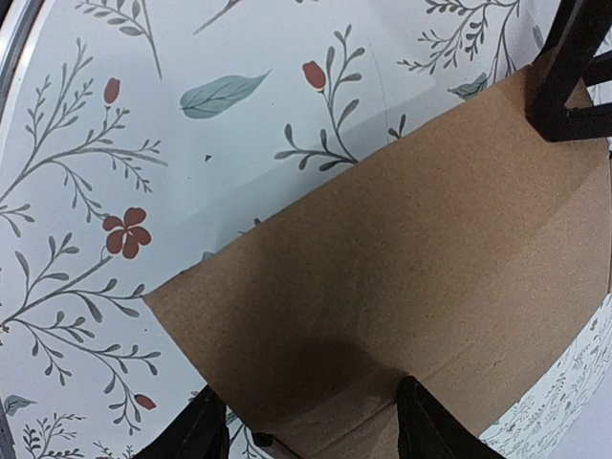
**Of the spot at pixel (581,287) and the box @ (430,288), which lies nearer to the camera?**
box @ (430,288)

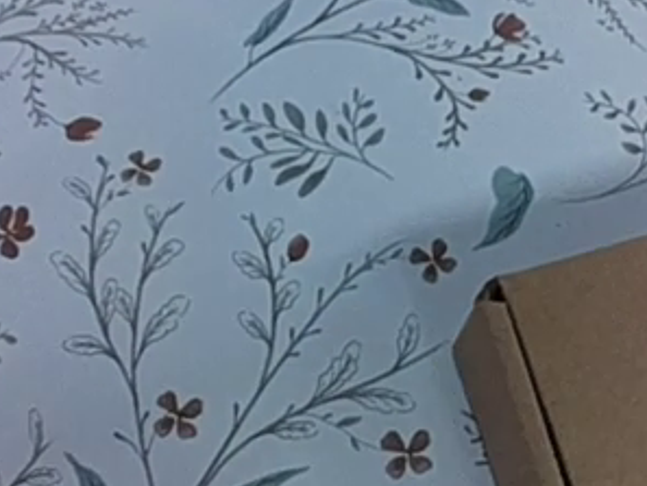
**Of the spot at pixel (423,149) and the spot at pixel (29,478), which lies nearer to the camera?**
spot at pixel (29,478)

